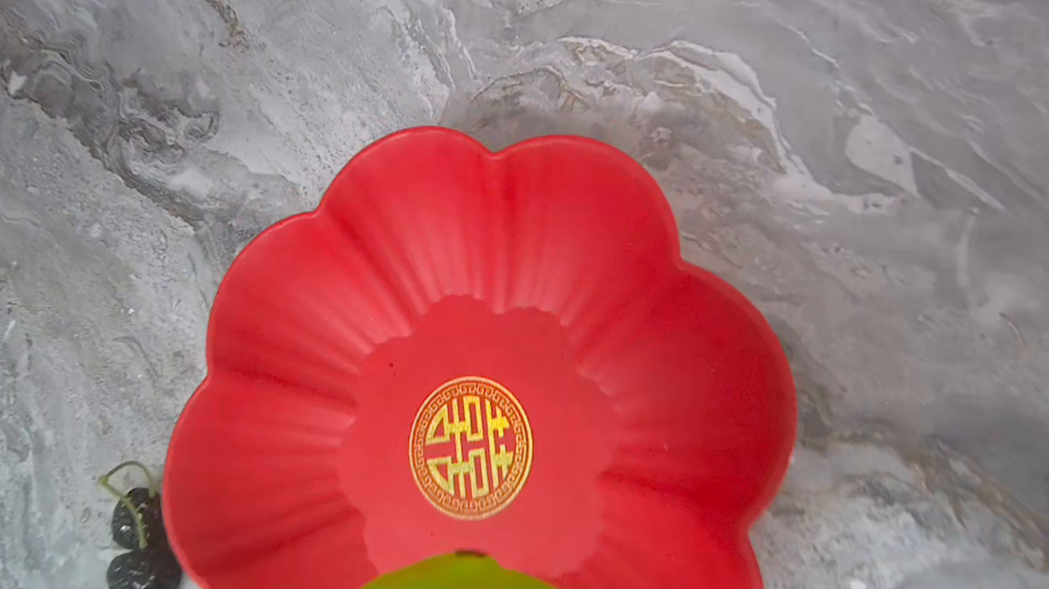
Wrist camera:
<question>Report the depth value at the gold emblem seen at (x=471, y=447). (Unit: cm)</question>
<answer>27.1 cm from the camera.</answer>
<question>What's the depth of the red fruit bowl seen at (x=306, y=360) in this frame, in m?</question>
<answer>0.292 m from the camera.</answer>
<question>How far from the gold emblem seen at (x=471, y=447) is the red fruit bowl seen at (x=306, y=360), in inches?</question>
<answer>Around 3.6 in.</answer>
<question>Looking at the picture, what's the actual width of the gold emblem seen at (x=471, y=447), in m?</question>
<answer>I'd say 0.059 m.</answer>
